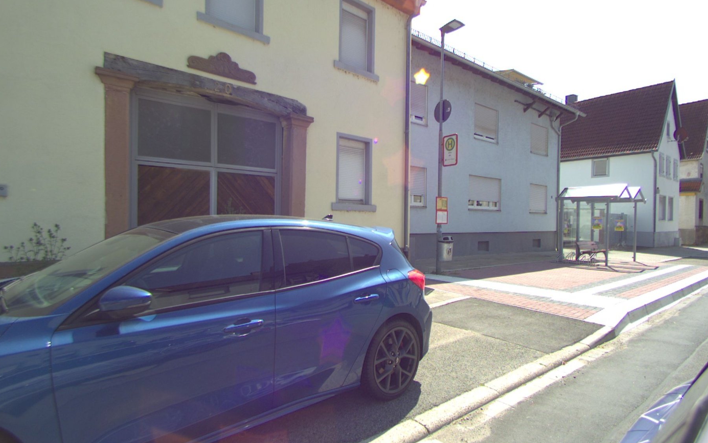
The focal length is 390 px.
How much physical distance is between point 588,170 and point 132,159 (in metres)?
29.2

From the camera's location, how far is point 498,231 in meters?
16.6

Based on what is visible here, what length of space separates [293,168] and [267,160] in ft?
1.90

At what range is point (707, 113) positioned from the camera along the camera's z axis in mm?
35129

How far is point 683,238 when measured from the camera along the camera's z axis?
90.8 feet

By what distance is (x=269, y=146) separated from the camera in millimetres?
7842

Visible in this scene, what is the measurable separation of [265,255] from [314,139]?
587cm

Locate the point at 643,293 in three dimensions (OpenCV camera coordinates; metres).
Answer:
(5.49, 1.32, 7.60)

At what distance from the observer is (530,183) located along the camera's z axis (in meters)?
18.2

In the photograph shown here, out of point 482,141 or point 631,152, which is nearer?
point 482,141

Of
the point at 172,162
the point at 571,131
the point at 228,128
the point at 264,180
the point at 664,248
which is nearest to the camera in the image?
the point at 172,162

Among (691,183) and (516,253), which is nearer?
(516,253)

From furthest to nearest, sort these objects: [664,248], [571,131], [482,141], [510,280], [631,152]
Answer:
[571,131]
[631,152]
[664,248]
[482,141]
[510,280]

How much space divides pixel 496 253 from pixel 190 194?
1297 cm

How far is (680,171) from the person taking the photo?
1106 inches

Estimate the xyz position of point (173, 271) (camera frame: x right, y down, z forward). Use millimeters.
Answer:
(-1441, 386, 3055)

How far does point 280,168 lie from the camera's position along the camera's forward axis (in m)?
7.90

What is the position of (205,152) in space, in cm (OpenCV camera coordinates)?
(-268, -119, 693)

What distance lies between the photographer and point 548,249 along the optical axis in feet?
63.9

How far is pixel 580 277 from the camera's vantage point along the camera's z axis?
9.74 m

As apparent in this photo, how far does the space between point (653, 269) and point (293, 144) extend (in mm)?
11258

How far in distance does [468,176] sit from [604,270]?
544cm

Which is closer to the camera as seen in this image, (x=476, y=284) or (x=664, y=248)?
(x=476, y=284)
